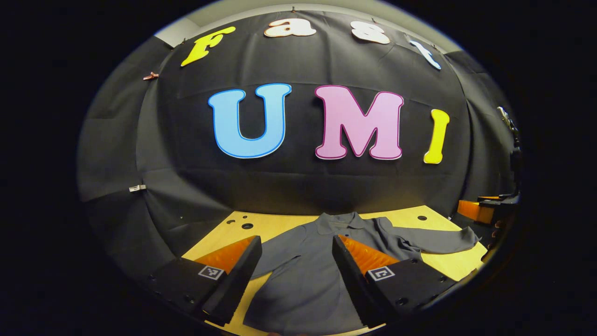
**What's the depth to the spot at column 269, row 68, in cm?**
44 centimeters

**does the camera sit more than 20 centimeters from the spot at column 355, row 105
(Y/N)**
Y

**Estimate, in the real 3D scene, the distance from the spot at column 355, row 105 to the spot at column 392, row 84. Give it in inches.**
9 inches

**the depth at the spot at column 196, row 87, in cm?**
47 centimeters

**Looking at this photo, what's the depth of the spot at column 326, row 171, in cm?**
57 centimeters

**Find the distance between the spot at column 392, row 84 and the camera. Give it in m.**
0.41 meters

